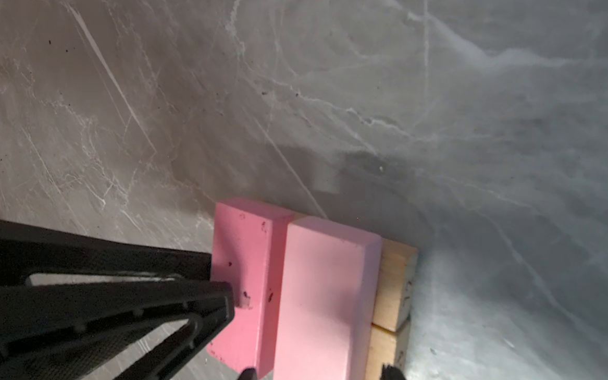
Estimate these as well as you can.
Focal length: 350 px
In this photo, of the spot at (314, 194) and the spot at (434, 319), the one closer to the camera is the spot at (434, 319).
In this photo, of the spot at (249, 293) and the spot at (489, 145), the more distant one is the spot at (249, 293).
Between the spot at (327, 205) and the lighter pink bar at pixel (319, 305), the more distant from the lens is the spot at (327, 205).
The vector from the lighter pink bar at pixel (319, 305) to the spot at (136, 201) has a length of 16 cm.
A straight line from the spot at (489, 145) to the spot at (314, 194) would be 7 cm long.
